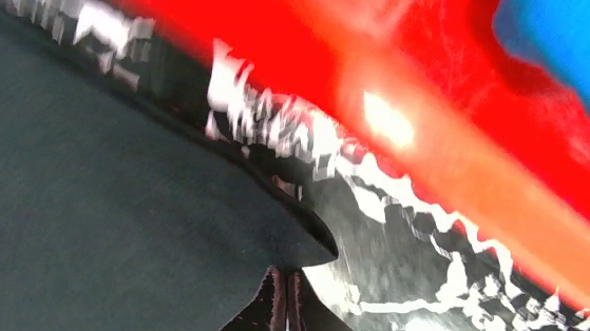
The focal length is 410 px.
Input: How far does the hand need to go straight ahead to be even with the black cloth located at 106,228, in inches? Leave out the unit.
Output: 0.7
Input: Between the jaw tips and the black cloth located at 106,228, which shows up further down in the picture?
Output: the jaw tips
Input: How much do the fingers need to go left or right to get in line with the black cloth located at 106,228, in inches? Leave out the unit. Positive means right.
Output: -2.7
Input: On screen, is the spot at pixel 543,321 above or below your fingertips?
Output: below
